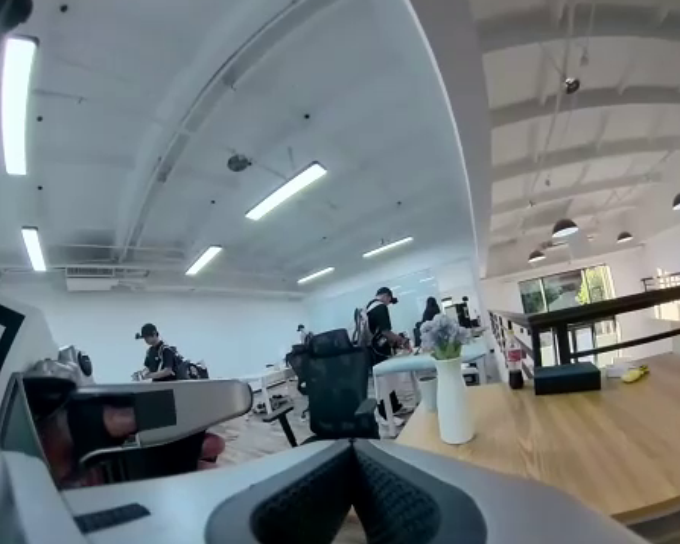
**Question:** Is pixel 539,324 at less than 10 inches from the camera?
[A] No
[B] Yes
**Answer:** A

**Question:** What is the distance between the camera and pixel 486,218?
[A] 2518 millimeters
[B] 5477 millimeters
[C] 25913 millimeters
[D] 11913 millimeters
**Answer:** A

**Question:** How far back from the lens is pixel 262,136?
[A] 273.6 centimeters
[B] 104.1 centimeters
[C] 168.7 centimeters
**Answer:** A

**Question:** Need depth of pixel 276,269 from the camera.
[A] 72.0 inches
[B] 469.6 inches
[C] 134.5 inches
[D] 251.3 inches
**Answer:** D

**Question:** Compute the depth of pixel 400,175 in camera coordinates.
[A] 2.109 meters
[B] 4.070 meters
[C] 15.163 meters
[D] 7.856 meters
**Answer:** B

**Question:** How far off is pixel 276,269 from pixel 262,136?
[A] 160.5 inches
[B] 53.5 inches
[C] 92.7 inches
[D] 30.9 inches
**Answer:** A

